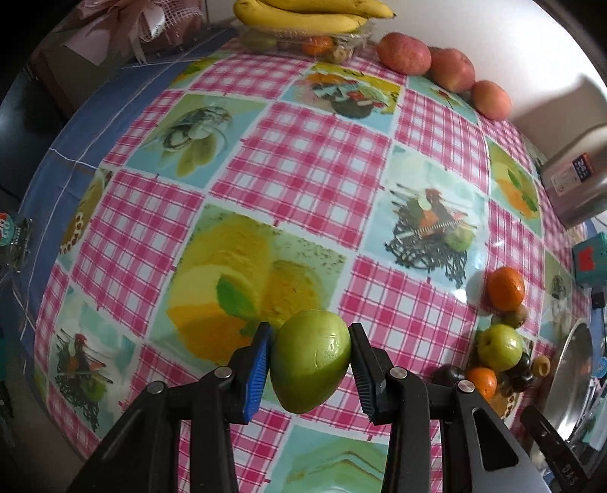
* **camera depth of the green fruit at 309,360:** 9 centimetres.
* **camera depth of point 442,220:** 18 centimetres.
* **camera depth of point 481,358:** 14 centimetres.
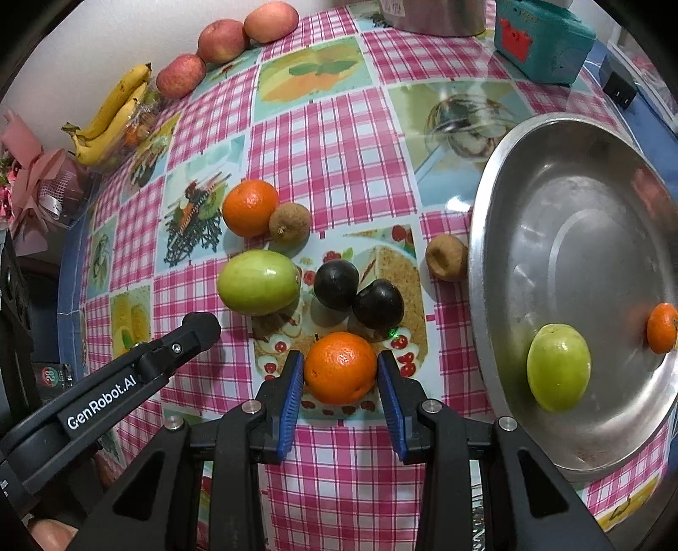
* **camera depth of the steel bowl at 500,237:** 12 centimetres.
* **camera depth of point 222,354:** 18 centimetres.
* **camera depth of point 278,244:** 17 centimetres.
